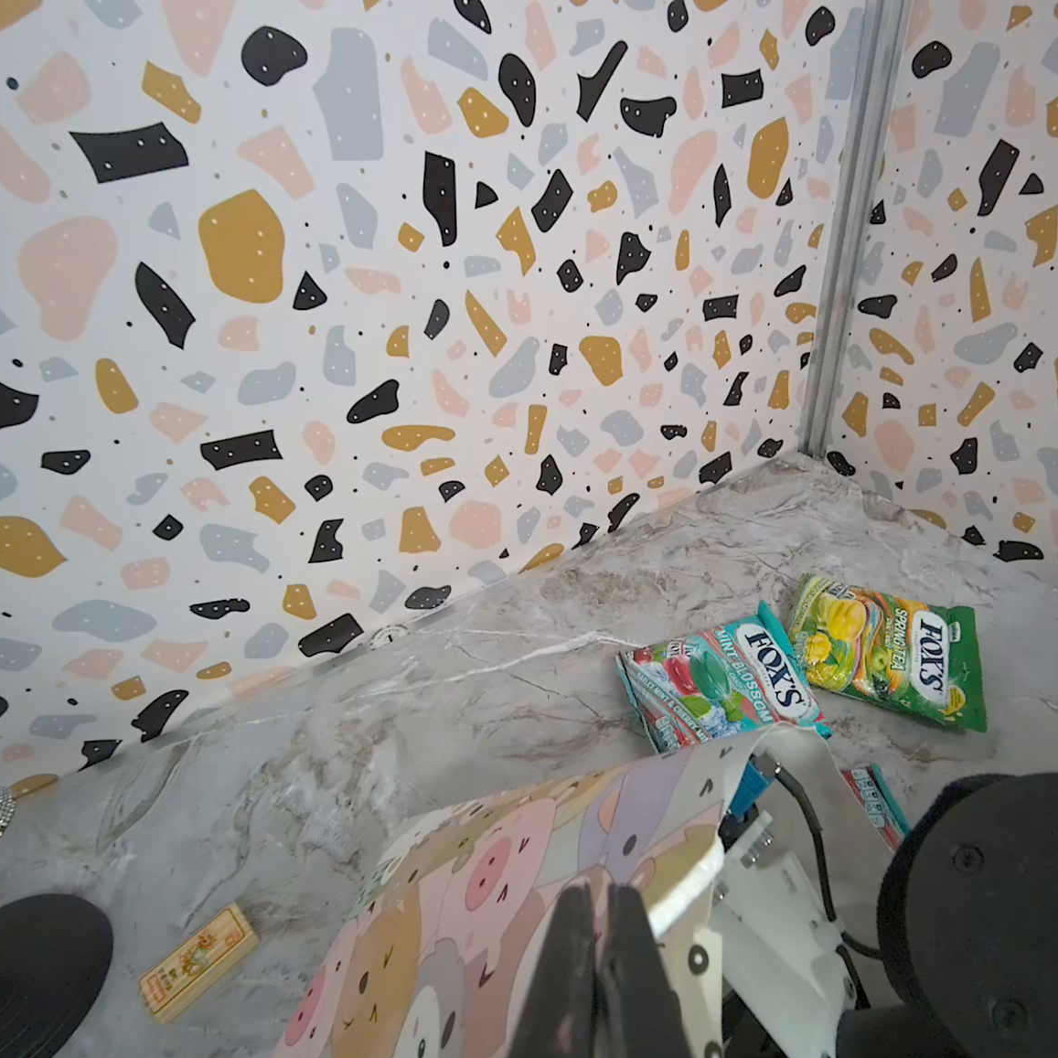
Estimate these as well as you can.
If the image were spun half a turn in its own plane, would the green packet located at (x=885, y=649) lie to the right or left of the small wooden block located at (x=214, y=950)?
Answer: left
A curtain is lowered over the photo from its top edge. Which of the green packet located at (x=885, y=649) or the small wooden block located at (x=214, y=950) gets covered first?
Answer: the green packet
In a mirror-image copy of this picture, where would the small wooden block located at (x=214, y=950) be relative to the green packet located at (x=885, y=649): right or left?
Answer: right
